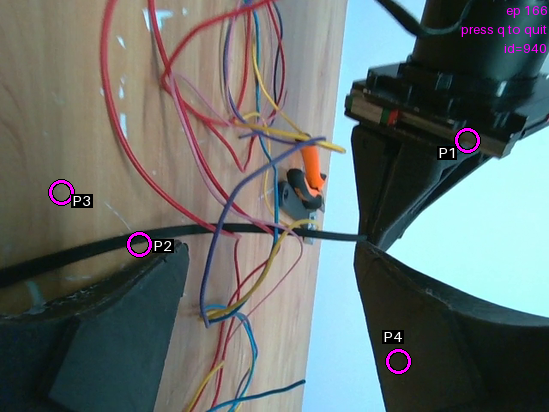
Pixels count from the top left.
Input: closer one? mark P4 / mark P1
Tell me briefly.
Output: It looks like mark P4 is nearer.
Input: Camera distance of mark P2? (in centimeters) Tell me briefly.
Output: Depth: 12.8 cm.
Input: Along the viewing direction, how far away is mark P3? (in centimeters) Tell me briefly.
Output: Around 9.3 cm.
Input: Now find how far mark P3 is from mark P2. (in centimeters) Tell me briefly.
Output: Approximately 4.0 cm.
